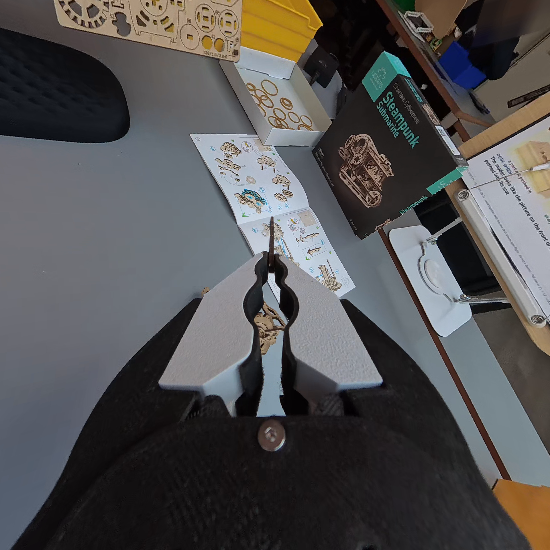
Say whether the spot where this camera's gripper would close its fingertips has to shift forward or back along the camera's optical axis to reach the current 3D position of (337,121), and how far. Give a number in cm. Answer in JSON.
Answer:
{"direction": "forward", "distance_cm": 23.1}

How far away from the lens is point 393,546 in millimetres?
37

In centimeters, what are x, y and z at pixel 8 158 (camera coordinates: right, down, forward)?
(-25.2, -11.0, 21.8)

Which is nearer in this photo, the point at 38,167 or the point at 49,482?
the point at 49,482

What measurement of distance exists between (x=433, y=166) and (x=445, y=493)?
0.353 meters

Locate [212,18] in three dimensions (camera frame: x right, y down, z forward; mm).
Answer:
(-59, -245, 220)

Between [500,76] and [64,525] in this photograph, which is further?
[500,76]

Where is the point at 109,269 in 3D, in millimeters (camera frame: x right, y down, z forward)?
(-161, -5, 224)

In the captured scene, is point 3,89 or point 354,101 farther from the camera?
point 354,101

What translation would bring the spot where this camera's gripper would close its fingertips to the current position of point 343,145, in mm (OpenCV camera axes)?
(116, -206, 235)

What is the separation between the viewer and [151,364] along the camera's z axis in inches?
2.74

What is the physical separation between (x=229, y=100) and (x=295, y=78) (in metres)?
0.198

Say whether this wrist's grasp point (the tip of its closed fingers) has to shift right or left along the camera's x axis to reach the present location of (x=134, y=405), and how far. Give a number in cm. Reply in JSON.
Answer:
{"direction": "left", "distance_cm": 3.5}

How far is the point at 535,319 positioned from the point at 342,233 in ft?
0.912

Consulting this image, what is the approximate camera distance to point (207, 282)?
264 millimetres

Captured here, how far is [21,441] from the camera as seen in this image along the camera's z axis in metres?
0.162

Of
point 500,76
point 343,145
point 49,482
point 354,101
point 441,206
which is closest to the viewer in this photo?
point 49,482

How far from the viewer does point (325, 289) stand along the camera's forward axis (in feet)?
0.334

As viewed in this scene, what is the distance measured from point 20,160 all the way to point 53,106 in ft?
0.218

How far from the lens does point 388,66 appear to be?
12.05 inches

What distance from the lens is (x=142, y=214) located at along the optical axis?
25.7cm

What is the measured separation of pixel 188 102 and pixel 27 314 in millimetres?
341

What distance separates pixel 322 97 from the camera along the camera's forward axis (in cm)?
54.6

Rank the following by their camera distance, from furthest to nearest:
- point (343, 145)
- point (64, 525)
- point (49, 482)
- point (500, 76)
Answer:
point (500, 76)
point (343, 145)
point (49, 482)
point (64, 525)

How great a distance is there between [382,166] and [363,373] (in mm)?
363

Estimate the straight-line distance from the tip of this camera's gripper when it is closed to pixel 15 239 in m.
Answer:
0.228

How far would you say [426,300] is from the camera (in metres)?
0.439
